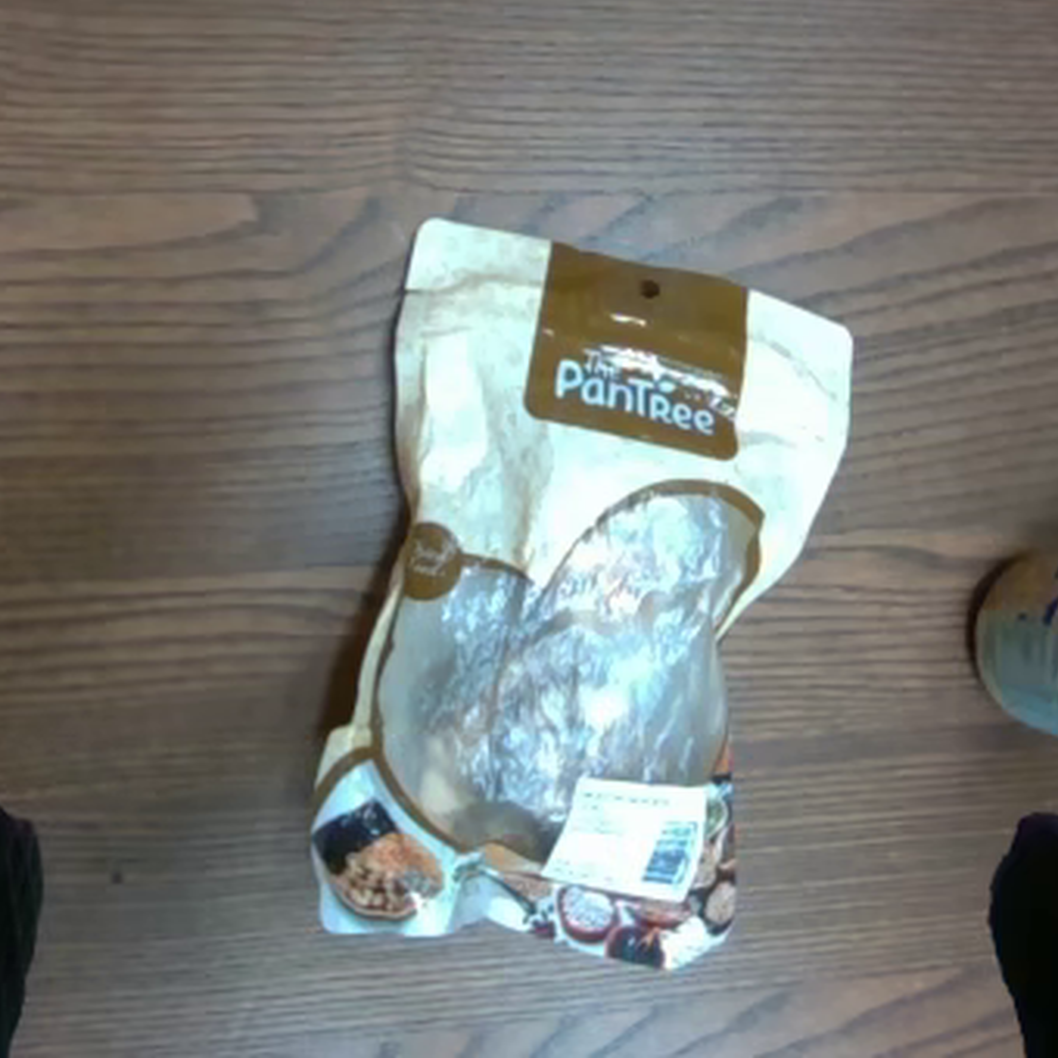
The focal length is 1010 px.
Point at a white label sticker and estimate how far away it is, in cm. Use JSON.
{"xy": [633, 838], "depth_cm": 31.0}
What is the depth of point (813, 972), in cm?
36.4
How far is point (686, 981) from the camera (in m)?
0.36
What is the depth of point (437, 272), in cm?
32.9
